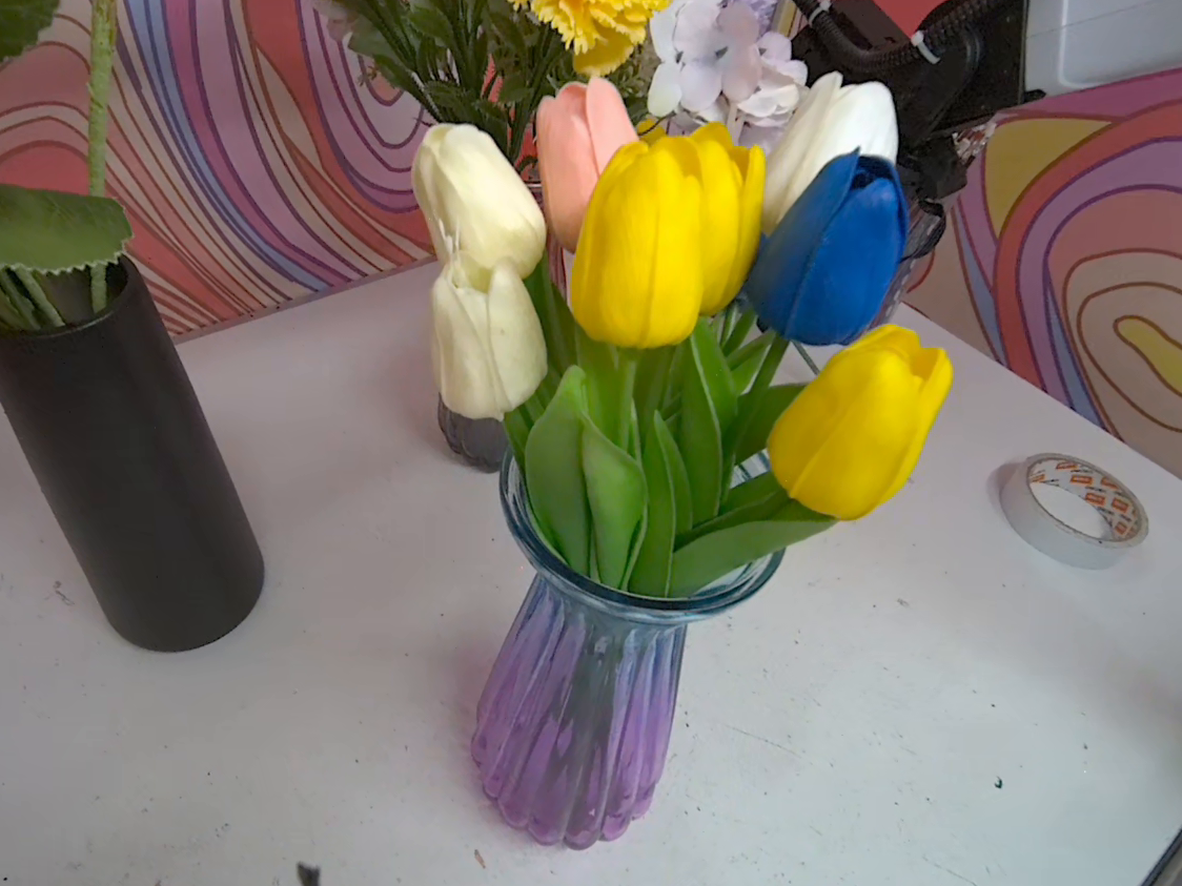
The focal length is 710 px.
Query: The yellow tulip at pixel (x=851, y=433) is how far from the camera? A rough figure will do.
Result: About 16cm
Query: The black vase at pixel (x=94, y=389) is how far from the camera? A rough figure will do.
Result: About 31cm
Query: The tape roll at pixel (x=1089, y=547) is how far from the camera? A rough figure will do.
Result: About 51cm
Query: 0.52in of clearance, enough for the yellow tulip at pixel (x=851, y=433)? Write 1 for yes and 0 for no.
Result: 0
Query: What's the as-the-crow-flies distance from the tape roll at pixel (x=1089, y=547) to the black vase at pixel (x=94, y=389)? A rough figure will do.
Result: About 65cm
